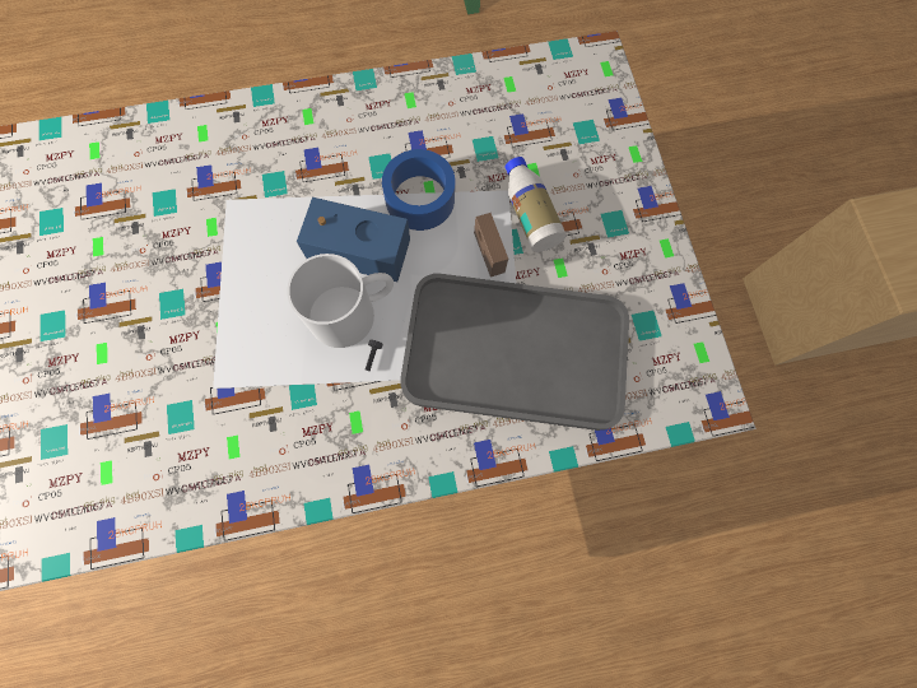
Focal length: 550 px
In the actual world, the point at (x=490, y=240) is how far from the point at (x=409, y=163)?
17 cm

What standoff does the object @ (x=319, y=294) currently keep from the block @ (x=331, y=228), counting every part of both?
2 cm

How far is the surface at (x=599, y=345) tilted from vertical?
90°

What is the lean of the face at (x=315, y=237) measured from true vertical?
89°

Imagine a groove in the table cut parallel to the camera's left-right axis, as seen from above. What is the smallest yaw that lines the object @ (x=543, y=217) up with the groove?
70°

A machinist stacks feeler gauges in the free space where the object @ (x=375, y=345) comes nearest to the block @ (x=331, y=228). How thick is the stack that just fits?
9 cm

